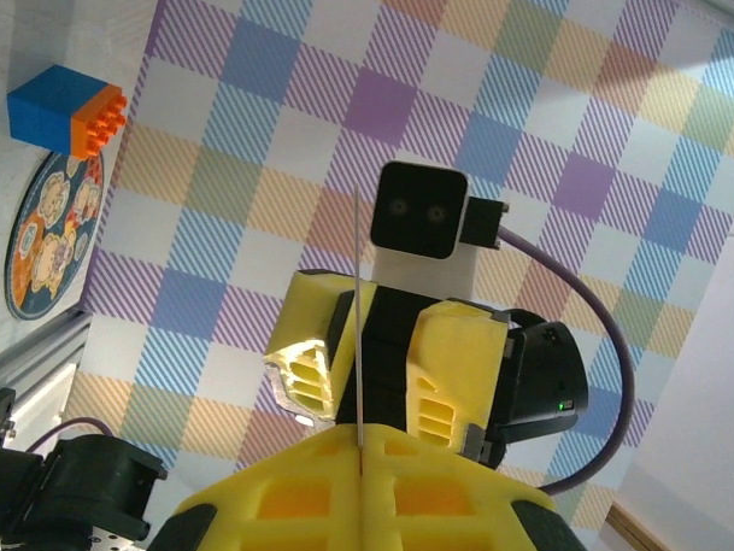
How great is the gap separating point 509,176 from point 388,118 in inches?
8.26

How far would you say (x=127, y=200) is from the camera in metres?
0.628

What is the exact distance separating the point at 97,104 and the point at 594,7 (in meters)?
0.723

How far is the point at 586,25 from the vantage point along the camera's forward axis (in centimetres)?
71.9

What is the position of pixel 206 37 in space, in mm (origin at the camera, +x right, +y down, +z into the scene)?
(-212, -314, 614)

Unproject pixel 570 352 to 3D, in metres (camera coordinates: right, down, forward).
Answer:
(0.115, 0.043, 0.269)

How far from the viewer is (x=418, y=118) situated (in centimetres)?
69.3

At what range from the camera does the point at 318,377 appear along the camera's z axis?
6.29 inches

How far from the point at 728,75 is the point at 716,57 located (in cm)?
3.8

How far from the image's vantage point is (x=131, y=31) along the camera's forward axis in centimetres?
46.9

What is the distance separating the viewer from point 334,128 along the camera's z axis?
2.199ft

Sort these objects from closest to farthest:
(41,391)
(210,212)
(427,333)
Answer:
(427,333), (41,391), (210,212)

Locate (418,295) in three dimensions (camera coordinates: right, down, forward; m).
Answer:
(0.023, 0.009, 0.212)

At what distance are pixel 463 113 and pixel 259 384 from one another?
50.8cm

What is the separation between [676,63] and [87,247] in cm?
90.3

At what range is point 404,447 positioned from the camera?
0.080 m

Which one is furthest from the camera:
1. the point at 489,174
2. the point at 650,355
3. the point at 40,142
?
the point at 650,355

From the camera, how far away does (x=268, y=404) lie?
2.372ft

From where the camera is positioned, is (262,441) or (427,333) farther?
(262,441)

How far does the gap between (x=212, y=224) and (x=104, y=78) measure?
0.252 metres

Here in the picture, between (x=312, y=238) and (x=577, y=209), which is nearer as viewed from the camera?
(x=312, y=238)

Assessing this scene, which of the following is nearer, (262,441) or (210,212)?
(210,212)

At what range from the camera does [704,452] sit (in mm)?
1621
